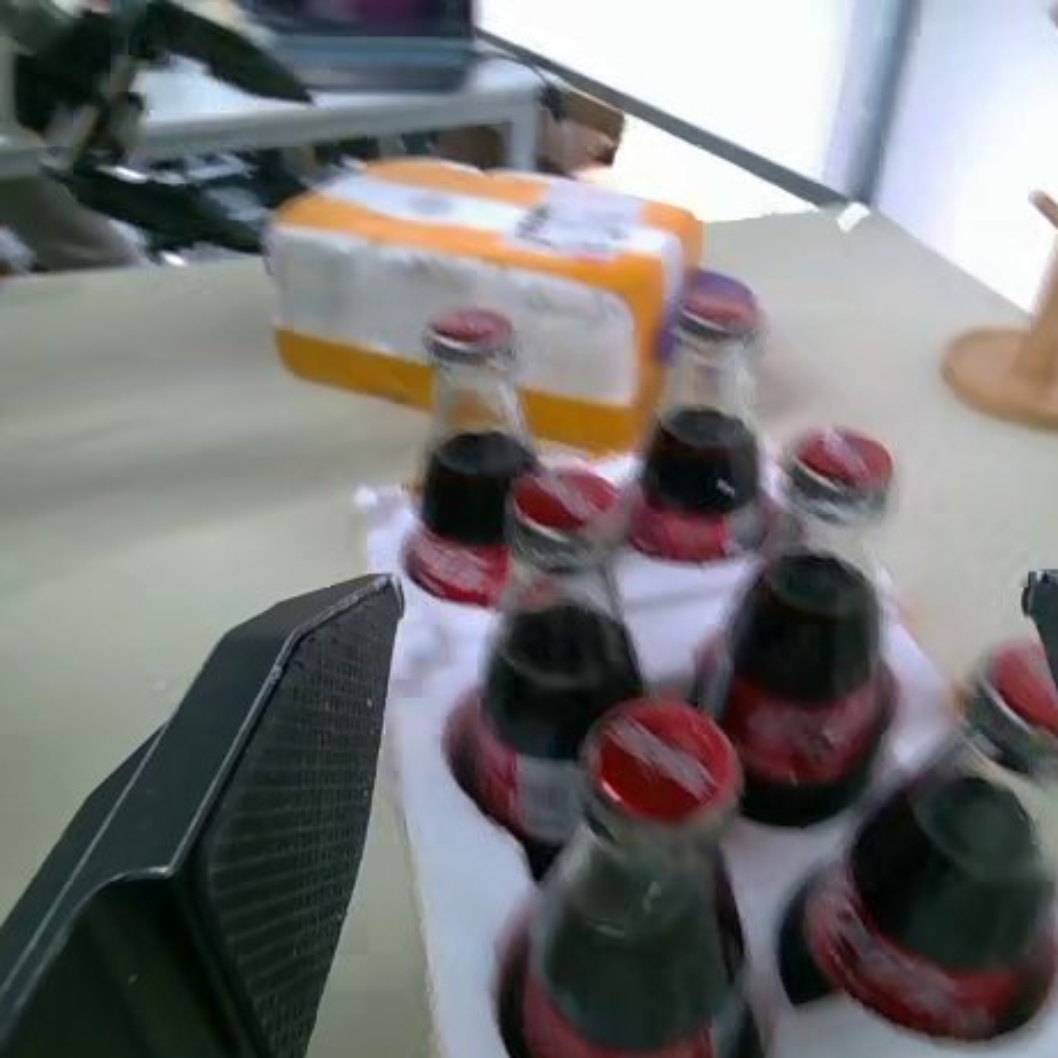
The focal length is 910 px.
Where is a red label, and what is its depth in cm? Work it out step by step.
Pixel: (467, 574)
Edges: (446, 600), (460, 544)
Apparent size = √((460 - 446)² + (600 - 544)²) = 58 px
Physical size ≈ 2.0 cm
Depth = focal length × physical size / apparent size = 910 × 2.0 / 58 = 31.4 cm
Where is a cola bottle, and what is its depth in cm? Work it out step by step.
Pixel: (478, 453)
Edges: (461, 603), (489, 311)
Apparent size = √((489 - 461)² + (603 - 311)²) = 293 px
Physical size ≈ 9.7 cm
Depth = focal length × physical size / apparent size = 910 × 9.7 / 293 = 30.1 cm
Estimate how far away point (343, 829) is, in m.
0.081
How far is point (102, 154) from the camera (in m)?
0.419
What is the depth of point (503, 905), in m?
0.228
